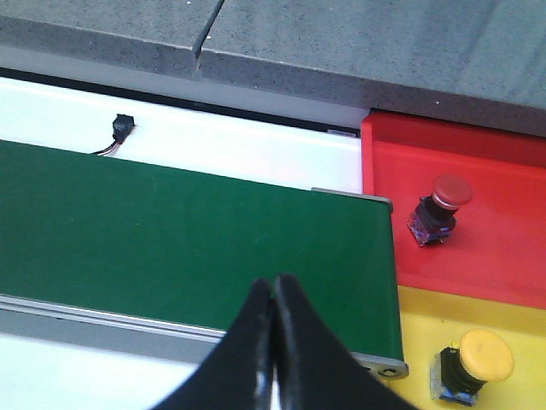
**Looking through the gripper camera, what's the vertical distance between the gripper's aim line and the yellow tray at <426, 325>? Roughly is fine.**
17 cm down.

**Please state the horizontal and vertical adjustment that aligns the gripper's axis with the yellow button at <475, 363>. Roughly is fine.**
14 cm to the right / 14 cm down.

**gripper pushed 44 cm where it points... still short of the red button at <440, 207>?**
No.

**Along the approach vector, what's the offset from the TCP to the yellow tray at <426, 325>? Roughly is fine.**
21 cm.

**how far till the fingertips are even with the yellow button at <475, 363>
Roughly is fine.**
13 cm.

**How far ahead, along the approach direction, is the red tray at <494, 222> from the gripper fingers? Roughly is fine.**
33 cm.

**What is the remaining forward travel for the fingers to reach the small black sensor at <124, 125>? Roughly is fine.**
40 cm.

